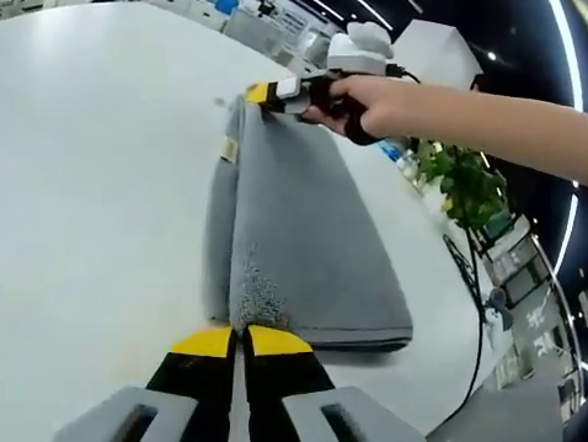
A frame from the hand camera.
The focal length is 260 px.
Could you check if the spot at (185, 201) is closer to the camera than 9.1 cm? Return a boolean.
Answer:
False
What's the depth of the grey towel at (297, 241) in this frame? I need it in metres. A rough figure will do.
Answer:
Approximately 0.17 m.
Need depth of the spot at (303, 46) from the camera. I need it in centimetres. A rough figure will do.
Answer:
Approximately 320 cm.
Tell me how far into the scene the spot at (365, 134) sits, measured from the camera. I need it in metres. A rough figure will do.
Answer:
Approximately 0.25 m.
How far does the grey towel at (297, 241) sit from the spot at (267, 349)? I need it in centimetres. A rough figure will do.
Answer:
Approximately 9 cm.
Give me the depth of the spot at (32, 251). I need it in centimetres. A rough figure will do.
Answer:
Approximately 7 cm.
